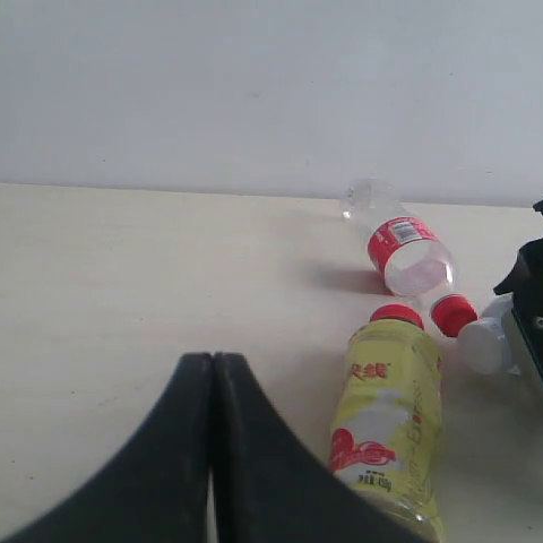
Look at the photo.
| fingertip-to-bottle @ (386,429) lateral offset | Right 9 centimeters. |
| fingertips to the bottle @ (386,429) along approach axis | 15 centimeters. |
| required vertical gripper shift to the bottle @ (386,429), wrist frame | Down 13 centimeters. |
